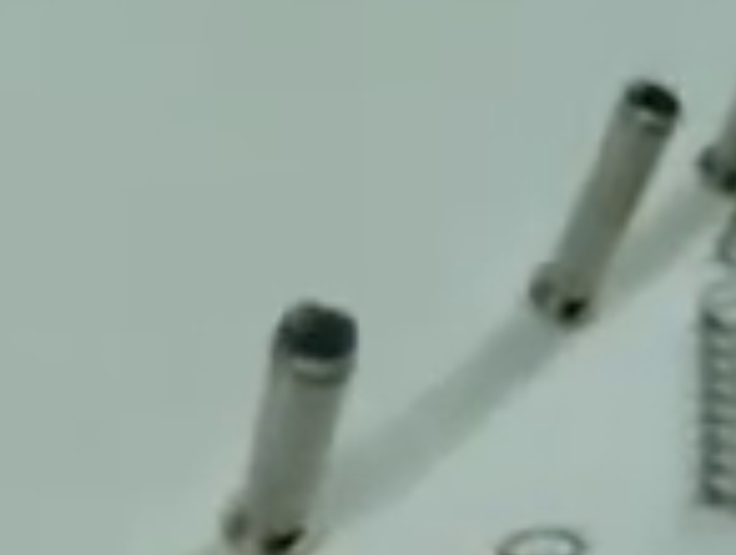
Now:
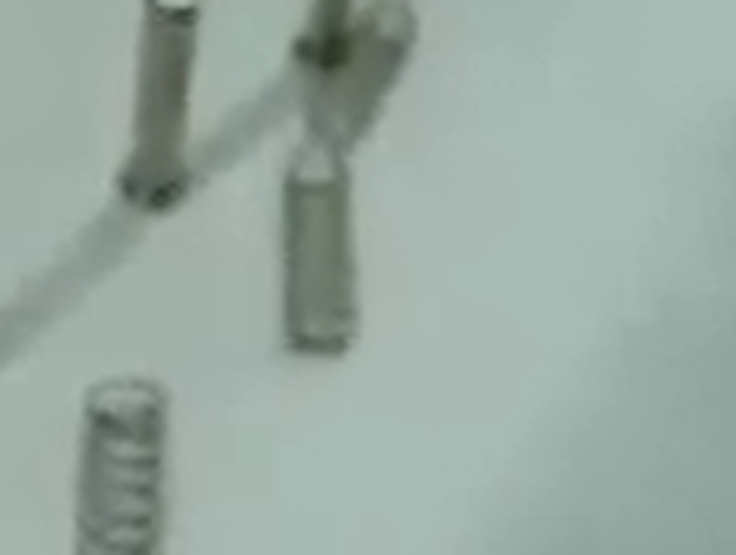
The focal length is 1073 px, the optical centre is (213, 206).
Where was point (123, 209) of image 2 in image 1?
[529, 322]
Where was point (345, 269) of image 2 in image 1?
out of view
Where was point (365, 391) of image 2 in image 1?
out of view
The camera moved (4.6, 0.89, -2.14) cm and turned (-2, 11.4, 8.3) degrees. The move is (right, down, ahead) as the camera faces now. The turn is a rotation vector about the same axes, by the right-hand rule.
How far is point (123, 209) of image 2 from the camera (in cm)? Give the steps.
Match in image 1: (529, 322)
Lens distortion: too large to triangulate
Depth by eye ≈ 24.9 cm
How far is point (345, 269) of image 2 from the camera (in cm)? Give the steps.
Match in image 1: out of view, so can't triangulate
Depth by eye ≈ 23.8 cm
